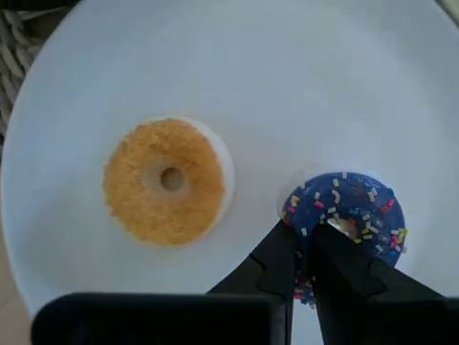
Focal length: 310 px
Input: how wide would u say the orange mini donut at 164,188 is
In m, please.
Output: approximately 0.042m
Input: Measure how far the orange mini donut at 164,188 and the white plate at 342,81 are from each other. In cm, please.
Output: approximately 9.2cm
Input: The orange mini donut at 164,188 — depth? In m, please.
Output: approximately 0.113m
